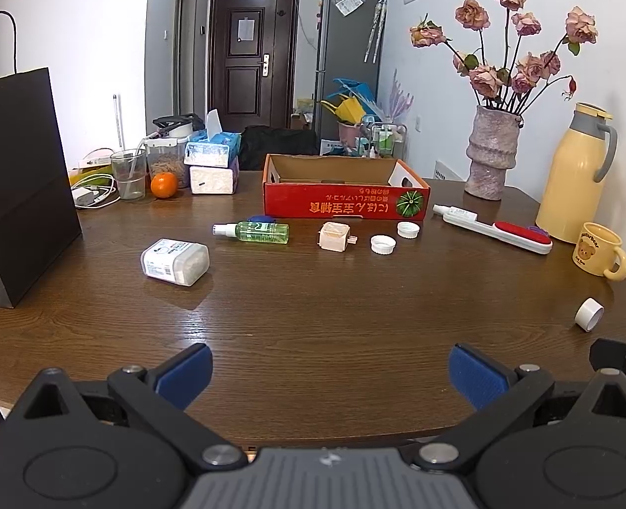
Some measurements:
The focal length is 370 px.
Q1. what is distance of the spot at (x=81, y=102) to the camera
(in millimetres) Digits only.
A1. 2524

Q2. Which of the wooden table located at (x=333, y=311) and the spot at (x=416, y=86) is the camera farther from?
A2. spot at (x=416, y=86)

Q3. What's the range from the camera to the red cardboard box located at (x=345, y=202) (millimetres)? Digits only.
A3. 709

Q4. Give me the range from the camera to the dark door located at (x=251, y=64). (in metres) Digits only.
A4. 4.468

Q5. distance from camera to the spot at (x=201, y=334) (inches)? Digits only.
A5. 16.6

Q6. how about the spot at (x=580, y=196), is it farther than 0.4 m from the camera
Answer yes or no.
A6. yes

